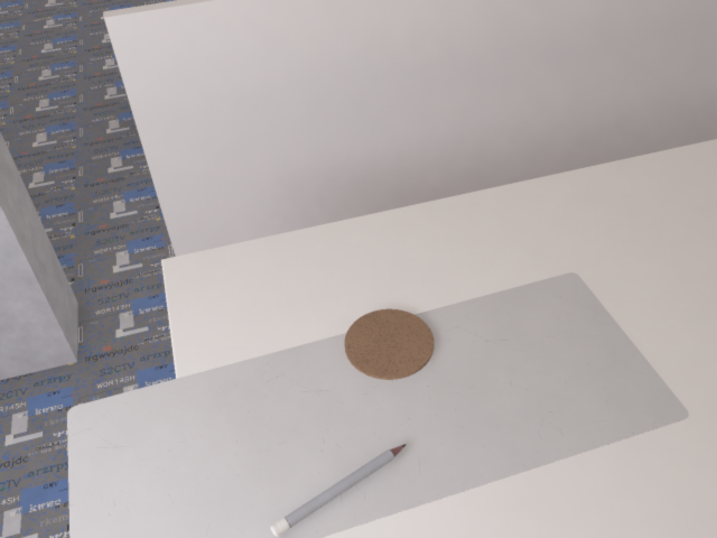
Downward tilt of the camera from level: 43°
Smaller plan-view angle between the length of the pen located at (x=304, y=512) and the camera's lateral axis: 35°
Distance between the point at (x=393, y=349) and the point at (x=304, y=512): 19.7 centimetres
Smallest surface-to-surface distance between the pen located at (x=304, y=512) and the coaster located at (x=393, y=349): 7.8 centimetres
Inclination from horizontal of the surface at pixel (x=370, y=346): 0°
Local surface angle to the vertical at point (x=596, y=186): 90°
